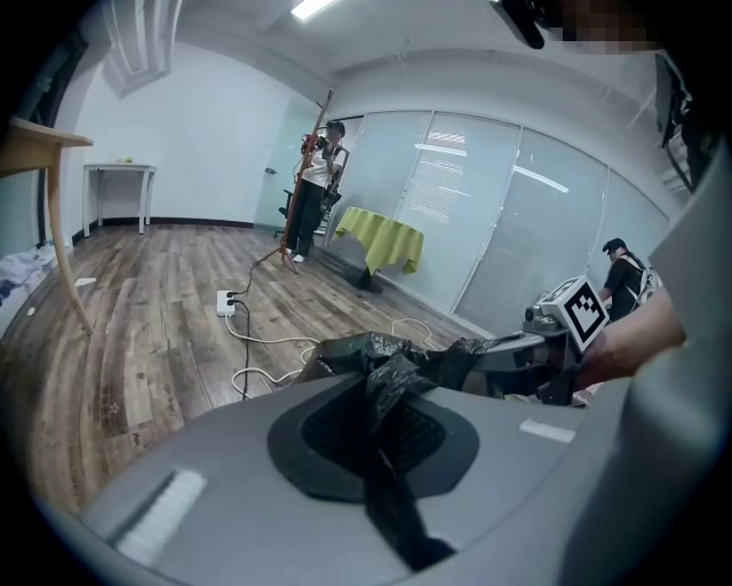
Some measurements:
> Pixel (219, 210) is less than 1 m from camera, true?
No
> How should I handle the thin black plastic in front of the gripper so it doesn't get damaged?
Grip it gently and lift it slowly so the thin plastic doesn't tear or snag.
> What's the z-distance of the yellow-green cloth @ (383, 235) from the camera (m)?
1.35
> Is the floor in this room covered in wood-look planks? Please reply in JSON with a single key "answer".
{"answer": "yes"}
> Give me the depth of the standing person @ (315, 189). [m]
1.68
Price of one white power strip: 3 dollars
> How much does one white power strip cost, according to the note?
One white power strip costs 3 dollars.
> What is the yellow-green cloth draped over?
A table
